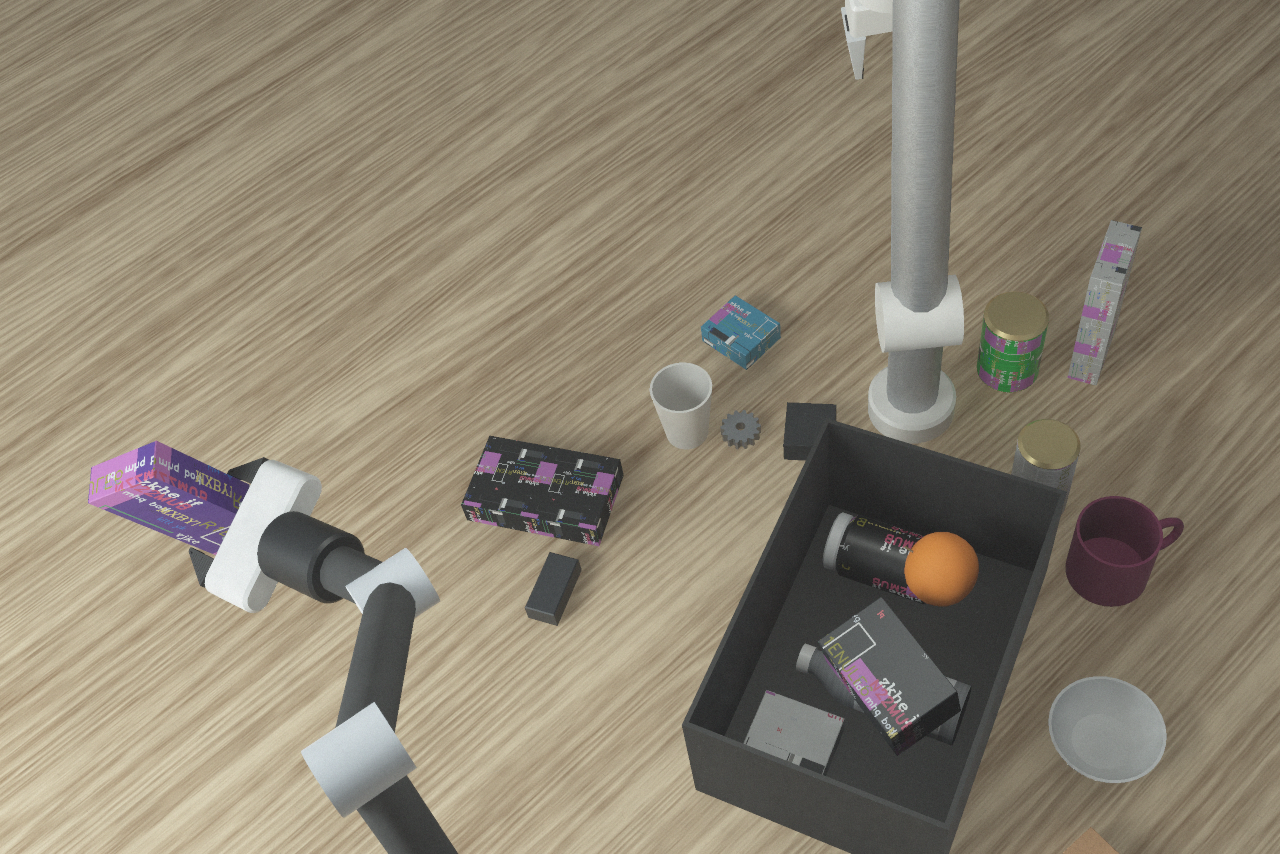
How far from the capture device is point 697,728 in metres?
1.329

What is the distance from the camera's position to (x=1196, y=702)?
1.465 metres

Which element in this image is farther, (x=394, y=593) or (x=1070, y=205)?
(x=1070, y=205)

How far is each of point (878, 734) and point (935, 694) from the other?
5.66 inches

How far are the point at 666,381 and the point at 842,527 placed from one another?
289 millimetres

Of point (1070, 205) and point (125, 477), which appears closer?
point (125, 477)

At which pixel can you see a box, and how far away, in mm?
[169,494], 1270 mm

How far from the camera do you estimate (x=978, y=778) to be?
1445mm

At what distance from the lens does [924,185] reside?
141.3cm

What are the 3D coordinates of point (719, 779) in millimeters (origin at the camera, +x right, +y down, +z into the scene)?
(80, 353, 1411)

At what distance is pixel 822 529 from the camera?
5.346 ft

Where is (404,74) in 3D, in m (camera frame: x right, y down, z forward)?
(-0.364, -0.545, 2.177)

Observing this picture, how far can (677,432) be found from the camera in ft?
5.517

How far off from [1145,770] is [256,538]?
88.8 cm

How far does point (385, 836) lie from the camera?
39.38 inches

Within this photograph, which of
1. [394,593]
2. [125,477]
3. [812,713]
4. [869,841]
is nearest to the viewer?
[394,593]

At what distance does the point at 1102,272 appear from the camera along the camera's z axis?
1.566 meters

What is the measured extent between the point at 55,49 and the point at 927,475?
5.387 feet
